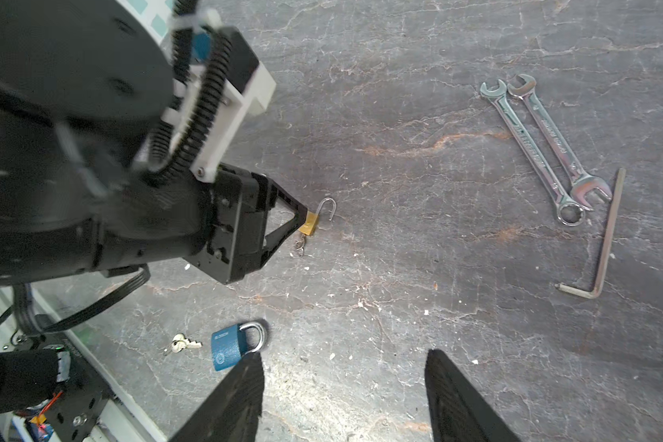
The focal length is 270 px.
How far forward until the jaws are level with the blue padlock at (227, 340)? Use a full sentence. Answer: Measured along the approach axis, the fingertips are short of the blue padlock at (227, 340) by 14.3 centimeters.
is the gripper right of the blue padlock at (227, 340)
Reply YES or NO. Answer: YES
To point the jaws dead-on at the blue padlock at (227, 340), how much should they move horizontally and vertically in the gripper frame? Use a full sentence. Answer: In the end effector's frame, pointing the fingers straight at the blue padlock at (227, 340) calls for a shift of 12.4 centimeters left and 15.4 centimeters down.
